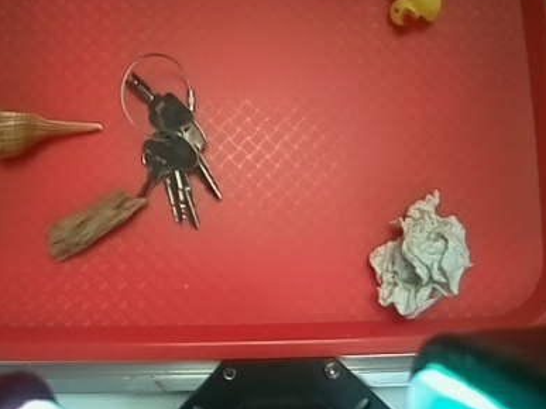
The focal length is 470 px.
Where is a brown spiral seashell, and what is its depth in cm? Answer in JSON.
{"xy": [16, 131], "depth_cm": 27.2}
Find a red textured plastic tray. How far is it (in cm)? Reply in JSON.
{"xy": [282, 302], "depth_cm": 28.5}
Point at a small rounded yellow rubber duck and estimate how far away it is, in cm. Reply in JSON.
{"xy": [415, 0], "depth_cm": 27.7}
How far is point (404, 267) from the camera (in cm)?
28.1
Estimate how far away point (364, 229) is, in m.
0.29
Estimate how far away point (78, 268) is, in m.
0.28
